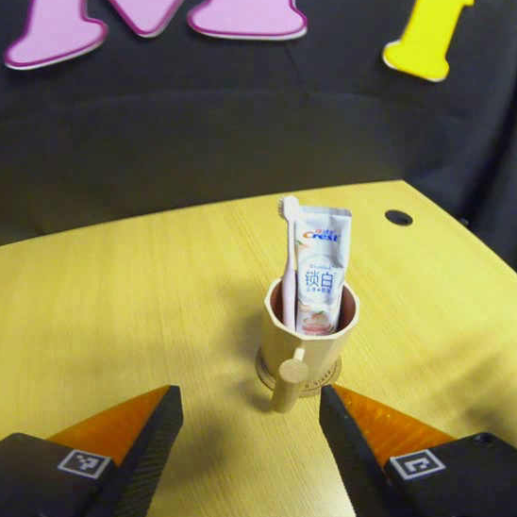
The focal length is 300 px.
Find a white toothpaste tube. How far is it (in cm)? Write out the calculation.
Position in the image: (323, 292)
Edges: (297, 270), (344, 273)
Span in pixels = sqrt((344 - 297)^2 + (273 - 270)^2) = 47 px
Real span ≈ 3.7 cm
Distance from the camera = focal length * real span / span in pixels = 300 * 3.7 / 47 = 23.6 cm
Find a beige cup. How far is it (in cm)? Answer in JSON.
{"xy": [280, 340], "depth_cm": 23.2}
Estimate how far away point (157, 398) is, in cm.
12.4
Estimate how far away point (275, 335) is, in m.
0.234
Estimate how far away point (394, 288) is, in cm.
38.5
